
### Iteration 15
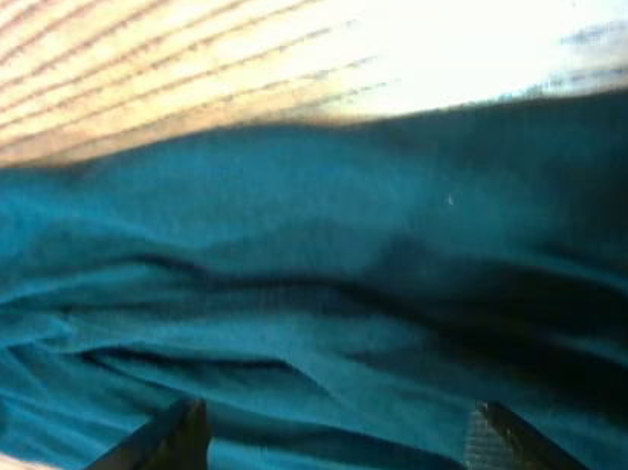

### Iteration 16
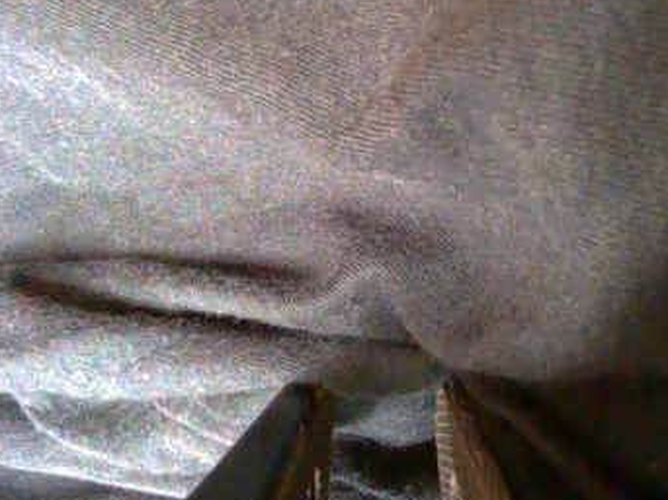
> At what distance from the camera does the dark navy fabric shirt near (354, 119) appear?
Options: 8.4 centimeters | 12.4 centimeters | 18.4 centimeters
8.4 centimeters
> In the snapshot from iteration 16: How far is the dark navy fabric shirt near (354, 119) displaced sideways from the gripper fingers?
0.4 centimeters left
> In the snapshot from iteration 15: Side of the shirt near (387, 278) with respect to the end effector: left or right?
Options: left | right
right
